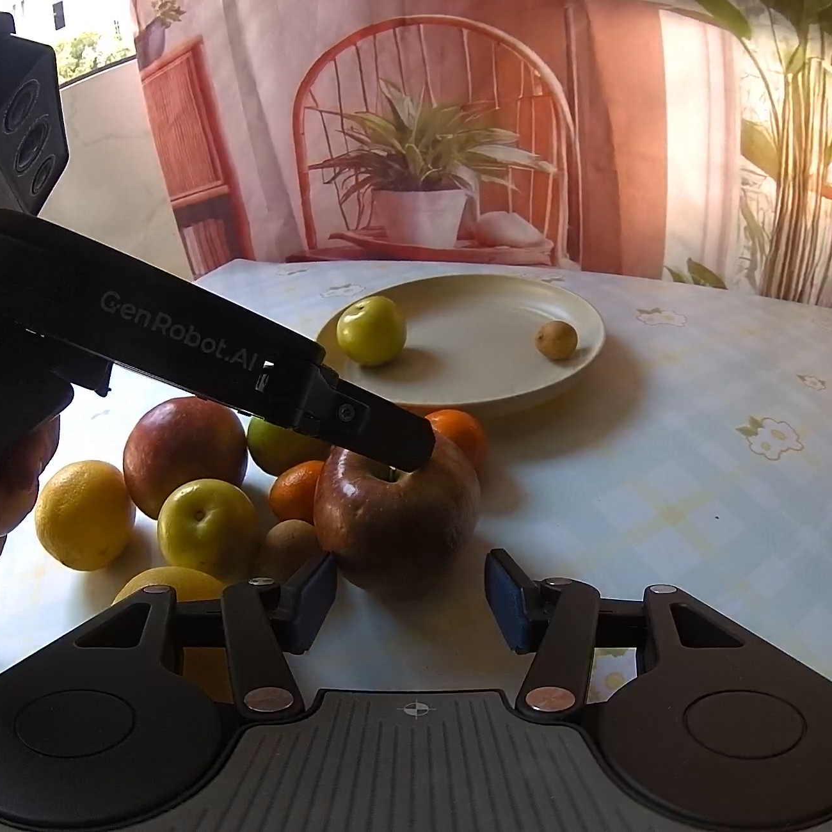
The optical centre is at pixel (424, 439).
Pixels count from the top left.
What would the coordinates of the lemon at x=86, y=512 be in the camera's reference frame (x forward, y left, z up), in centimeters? 19.3, 15.8, -3.2
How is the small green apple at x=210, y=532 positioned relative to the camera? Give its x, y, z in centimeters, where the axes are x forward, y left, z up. 17.7, 8.0, -3.4
